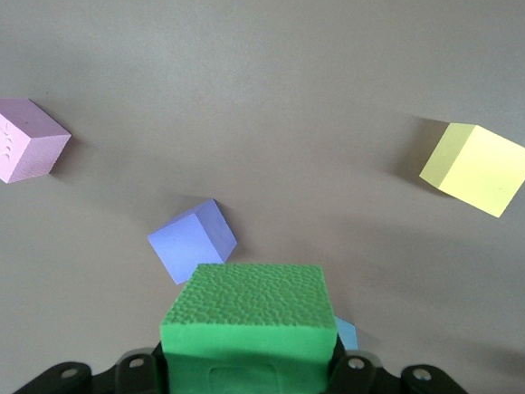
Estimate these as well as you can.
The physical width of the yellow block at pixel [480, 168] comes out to 0.079 meters.
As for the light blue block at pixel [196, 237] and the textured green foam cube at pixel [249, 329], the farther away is the light blue block.
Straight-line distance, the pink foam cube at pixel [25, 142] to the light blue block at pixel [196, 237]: 0.194 meters.
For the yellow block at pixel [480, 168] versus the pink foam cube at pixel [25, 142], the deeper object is the pink foam cube.
